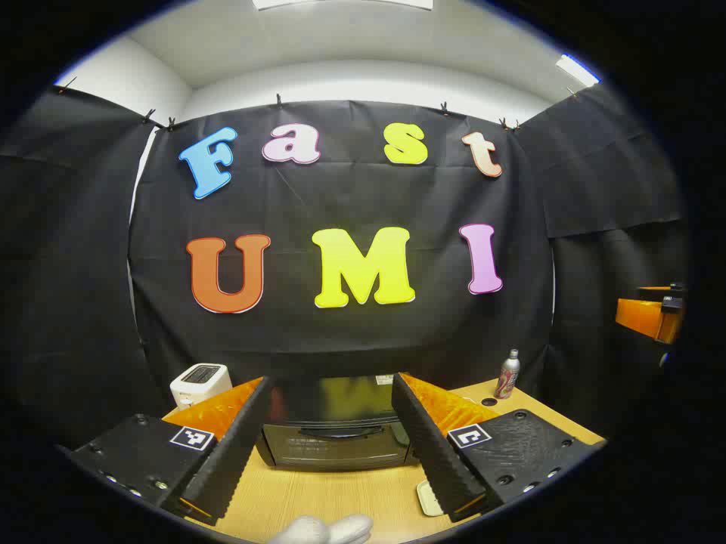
Tell me the distance from the camera to the surface at (x=404, y=124). Tell me briefly. -> 84.3 centimetres.
Which is further into the scene, the surface at (x=414, y=306) or the surface at (x=329, y=428)? Answer in a sentence. -> The surface at (x=414, y=306) lies farther out.
How far does the surface at (x=383, y=100) lie from the point of view of this shot? Tell me briefly. -> 85.9 centimetres or so.
is the surface at (x=450, y=217) further away than 200 centimetres from cam
Return a boolean. -> false
What's the depth to the surface at (x=291, y=451)? Answer in a sentence. -> The depth is 28.4 centimetres.
Is the surface at (x=345, y=248) less than 200 centimetres away from where the picture was taken? Return a boolean. -> true
